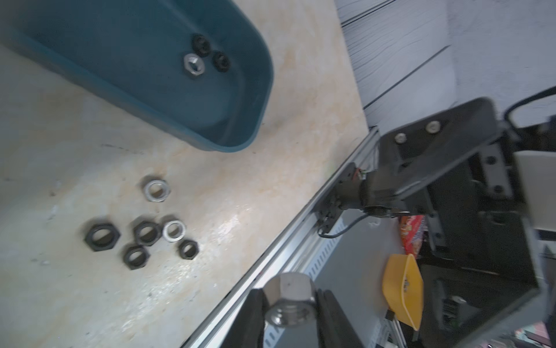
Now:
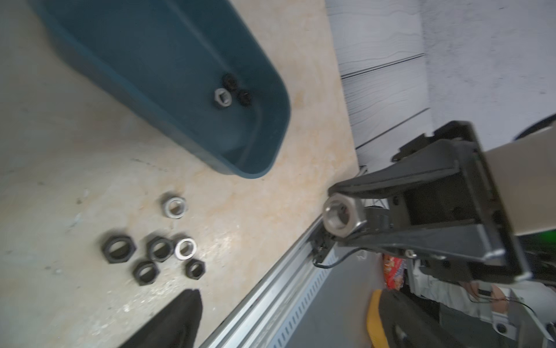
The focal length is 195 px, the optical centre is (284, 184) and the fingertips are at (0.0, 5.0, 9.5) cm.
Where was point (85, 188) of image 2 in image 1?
[56, 180]
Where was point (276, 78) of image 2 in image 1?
[255, 34]
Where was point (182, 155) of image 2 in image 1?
[158, 134]
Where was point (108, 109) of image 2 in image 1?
[63, 93]
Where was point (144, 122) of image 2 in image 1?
[107, 103]
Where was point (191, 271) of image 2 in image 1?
[184, 252]
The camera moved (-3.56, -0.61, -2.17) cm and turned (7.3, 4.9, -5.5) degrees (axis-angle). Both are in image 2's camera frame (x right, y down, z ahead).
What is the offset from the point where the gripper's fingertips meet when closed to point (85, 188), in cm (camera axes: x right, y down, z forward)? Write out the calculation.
Match in image 1: (56, 180)
Lens distortion: small
With the camera's turn undone = (56, 180) rotated by (-7.3, -4.9, 5.5) degrees = (13, 181)
Disparity in x = 13 − 85 = -72 px
Pixels from centre = 13 − 284 = -271 px
Depth = (focal length × move right − pixels from centre × move ahead) / disparity = (195 × (-3.56) − (-271) × (-2.17)) / (-72) = (-694.2 − 588.07) / (-72) = -1282.27 / (-72) = 17.8 cm
Right of the camera = (x − centre x) × depth / focal length = (85 − 284) × 17.8 / 195 = -18.2 cm
Down from the camera = (y − centre y) × depth / focal length = (188 − 184) × 17.8 / 195 = 0.4 cm
Offset = (right, down, depth) − fingertips = (-18.2, 0.4, 17.8) − (0.0, 5.0, 9.5) = (-18.2, -4.6, 8.3) cm
Between the fingers? no
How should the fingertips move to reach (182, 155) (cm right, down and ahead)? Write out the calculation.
Match in image 1: (158, 134)
Lens distortion: small
With the camera's turn undone = (158, 134) rotated by (-7.3, -4.9, 5.5) degrees = (142, 145)
Disparity in x = 142 − 182 = -40 px
Pixels from centre = 142 − 284 = -142 px
Depth = (focal length × move right − pixels from centre × move ahead) / disparity = (195 × (-3.56) − (-142) × (-2.17)) / (-40) = (-694.2 − 308.14) / (-40) = -1002.34 / (-40) = 25.1 cm
Right of the camera ≈ -13.2 cm
Down from the camera ≈ -3.4 cm
Offset = (right, down, depth) − fingertips = (-13.2, -3.4, 25.1) − (0.0, 5.0, 9.5) = (-13.2, -8.4, 15.6) cm
Between the fingers? no
